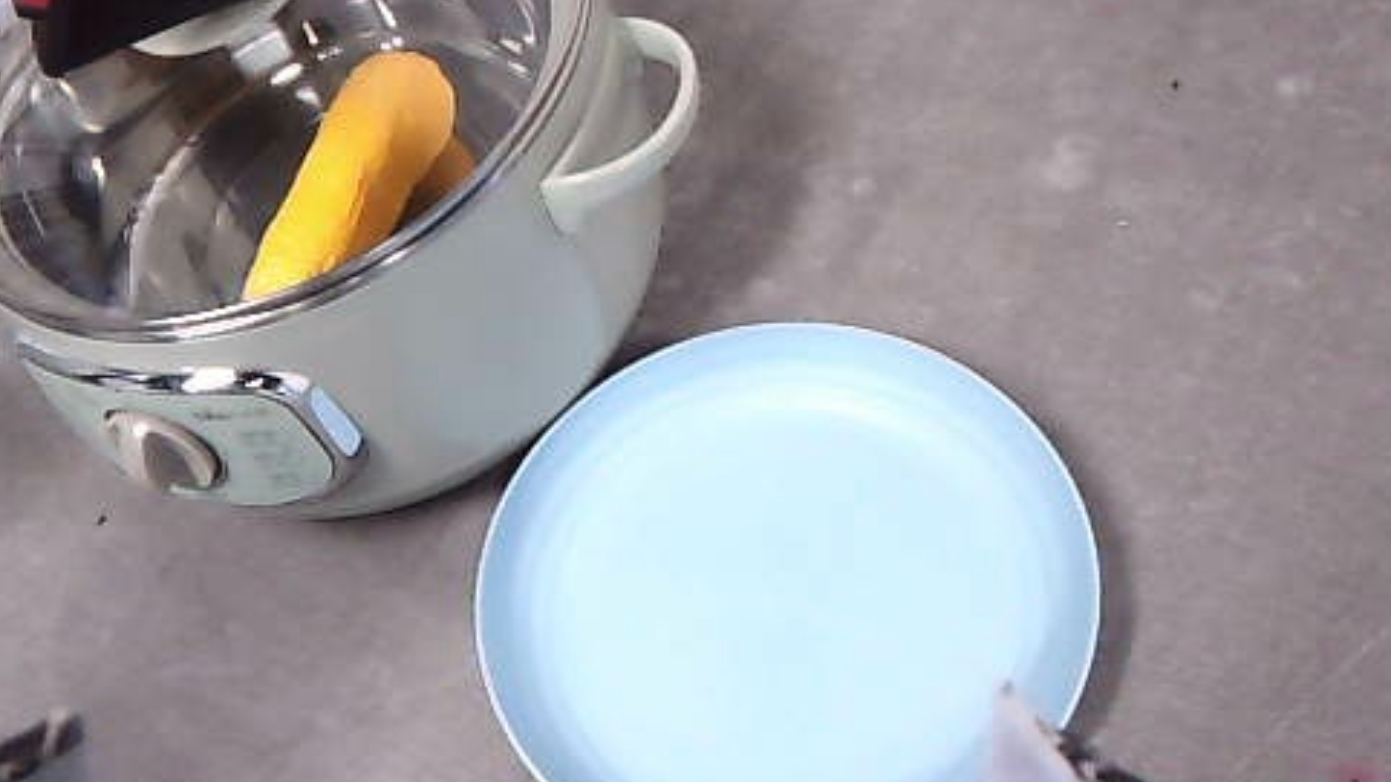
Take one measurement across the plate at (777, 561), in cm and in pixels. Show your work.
Actual size: about 19.8 cm
Opposite edges: (477, 604), (1098, 604)
Size in pixels = 1098 - 477 = 621 px
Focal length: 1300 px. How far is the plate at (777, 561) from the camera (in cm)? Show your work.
Distance = focal length * actual size / size in pixels = 1300 * 19.8 / 621 = 41.4 cm
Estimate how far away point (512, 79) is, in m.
0.477
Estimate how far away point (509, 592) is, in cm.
45.2
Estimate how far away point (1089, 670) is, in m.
0.405
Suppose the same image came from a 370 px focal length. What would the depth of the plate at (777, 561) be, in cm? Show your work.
Distance = focal length * actual size / size in pixels = 370 * 19.8 / 621 = 11.8 cm
